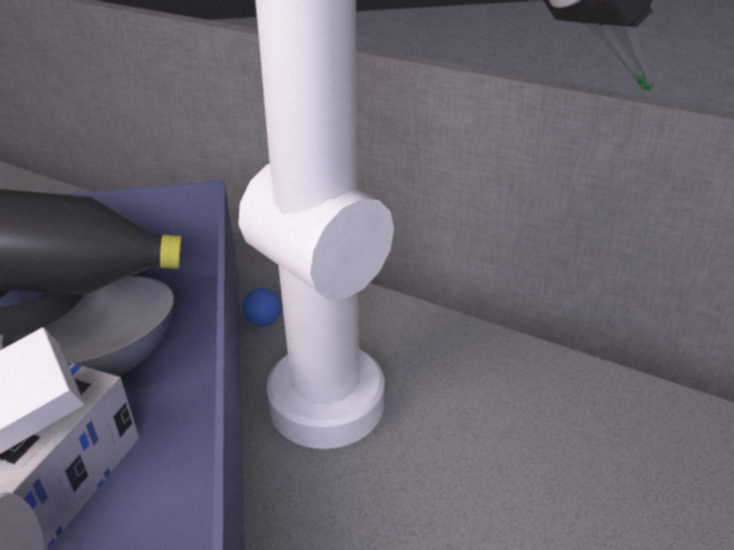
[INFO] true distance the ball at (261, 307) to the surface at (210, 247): 11.6cm
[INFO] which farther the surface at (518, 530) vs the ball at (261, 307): The ball at (261, 307)
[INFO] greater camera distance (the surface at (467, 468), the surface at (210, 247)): The surface at (210, 247)
